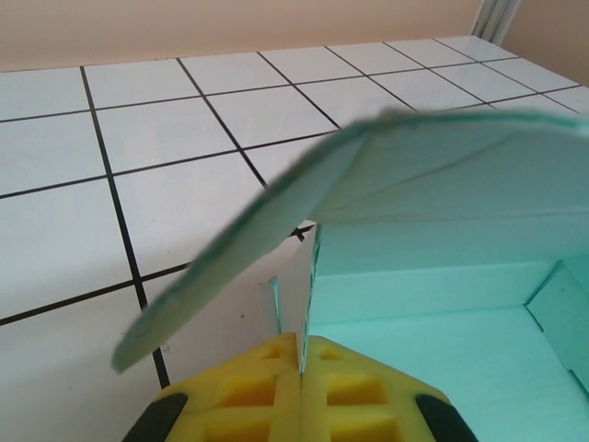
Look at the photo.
Say which is more distant from the camera: the spot at <115, 296> or the spot at <37, 171>.
The spot at <37, 171>.
Say which is more distant from the camera: the spot at <80, 191> or the spot at <342, 318>.
The spot at <80, 191>.
Say which is more distant from the camera: the spot at <473, 371> or the spot at <227, 188>.
The spot at <227, 188>.
